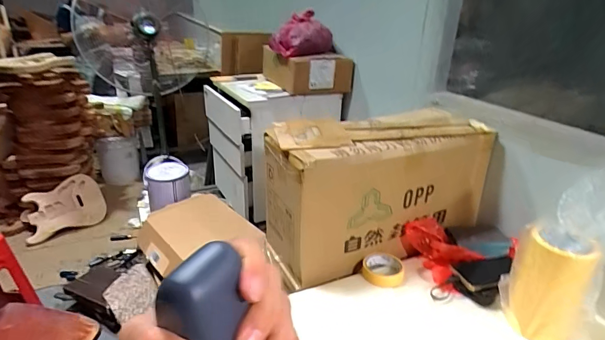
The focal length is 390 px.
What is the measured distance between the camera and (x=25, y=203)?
233.3 cm

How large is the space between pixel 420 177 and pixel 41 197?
2359mm

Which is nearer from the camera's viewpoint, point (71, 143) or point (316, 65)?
point (316, 65)

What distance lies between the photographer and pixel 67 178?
2.463 m

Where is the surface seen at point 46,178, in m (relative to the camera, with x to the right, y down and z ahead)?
(-1.599, 0.051, 2.428)

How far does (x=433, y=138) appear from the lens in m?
0.844

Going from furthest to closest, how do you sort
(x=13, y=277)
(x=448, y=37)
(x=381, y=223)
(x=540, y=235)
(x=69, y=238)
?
(x=69, y=238), (x=13, y=277), (x=448, y=37), (x=381, y=223), (x=540, y=235)

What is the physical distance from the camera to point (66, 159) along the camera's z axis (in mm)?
2433

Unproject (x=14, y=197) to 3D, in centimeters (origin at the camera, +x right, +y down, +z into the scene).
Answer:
(-177.0, 17.2, 239.0)

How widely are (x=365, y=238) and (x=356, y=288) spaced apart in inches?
4.15

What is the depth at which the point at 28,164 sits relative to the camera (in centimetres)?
244.8

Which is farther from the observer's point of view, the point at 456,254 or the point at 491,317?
the point at 456,254

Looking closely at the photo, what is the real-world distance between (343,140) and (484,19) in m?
0.664

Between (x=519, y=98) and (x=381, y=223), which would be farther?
(x=519, y=98)

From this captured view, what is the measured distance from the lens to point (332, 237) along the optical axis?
2.687ft

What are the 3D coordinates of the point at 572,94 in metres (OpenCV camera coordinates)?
(0.683, -0.190, 0.981)

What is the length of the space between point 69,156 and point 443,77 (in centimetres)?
230.9

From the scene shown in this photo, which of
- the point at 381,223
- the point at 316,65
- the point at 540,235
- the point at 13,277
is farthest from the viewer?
the point at 13,277

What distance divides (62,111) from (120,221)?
77.3 cm

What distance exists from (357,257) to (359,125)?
11.73 inches

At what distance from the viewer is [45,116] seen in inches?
96.23

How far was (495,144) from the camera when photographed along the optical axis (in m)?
0.920

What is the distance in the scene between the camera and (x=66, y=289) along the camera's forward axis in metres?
1.739
